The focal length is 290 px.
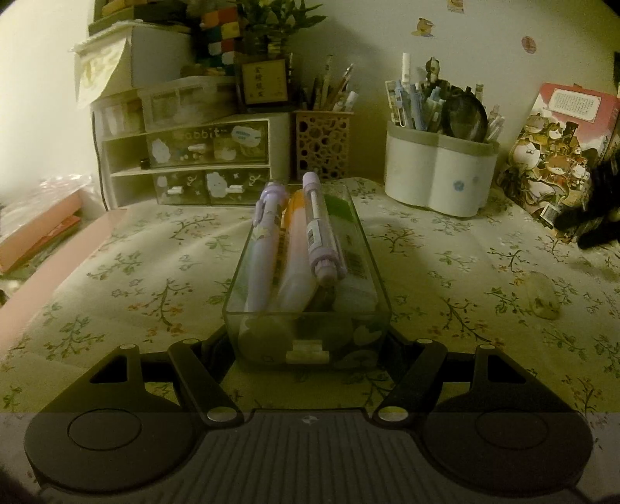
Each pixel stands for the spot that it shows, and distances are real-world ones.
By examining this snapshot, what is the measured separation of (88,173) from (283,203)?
19.25 inches

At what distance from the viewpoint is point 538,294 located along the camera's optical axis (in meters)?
0.175

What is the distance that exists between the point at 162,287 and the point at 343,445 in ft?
0.574

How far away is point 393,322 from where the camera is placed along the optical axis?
16.5 centimetres

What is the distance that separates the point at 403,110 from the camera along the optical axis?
25.7 cm

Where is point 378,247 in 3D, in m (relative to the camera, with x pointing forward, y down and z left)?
(0.236, -0.012, -0.058)

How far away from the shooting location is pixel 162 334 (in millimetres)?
151

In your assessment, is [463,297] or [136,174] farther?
[136,174]

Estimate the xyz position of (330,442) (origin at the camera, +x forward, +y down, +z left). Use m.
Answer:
(0.051, 0.037, -0.004)

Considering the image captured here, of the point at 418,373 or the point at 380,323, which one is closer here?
the point at 418,373

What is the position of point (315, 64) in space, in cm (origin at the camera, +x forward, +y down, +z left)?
(32.5, -26.6, -0.8)

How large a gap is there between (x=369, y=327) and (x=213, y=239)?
0.169m

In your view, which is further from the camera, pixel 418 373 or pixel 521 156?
pixel 521 156

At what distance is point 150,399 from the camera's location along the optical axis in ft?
0.197

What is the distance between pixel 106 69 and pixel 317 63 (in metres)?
0.265

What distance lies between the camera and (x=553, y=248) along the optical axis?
0.239 metres

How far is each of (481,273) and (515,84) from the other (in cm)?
34.0

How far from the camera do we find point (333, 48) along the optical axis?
31.3 centimetres

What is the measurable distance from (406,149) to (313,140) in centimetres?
12.0

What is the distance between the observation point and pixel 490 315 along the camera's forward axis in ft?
0.538

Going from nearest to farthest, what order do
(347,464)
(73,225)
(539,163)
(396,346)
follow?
(347,464), (396,346), (539,163), (73,225)

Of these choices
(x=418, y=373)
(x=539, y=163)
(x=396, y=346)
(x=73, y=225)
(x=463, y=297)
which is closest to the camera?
(x=418, y=373)

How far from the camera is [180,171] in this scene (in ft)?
0.905
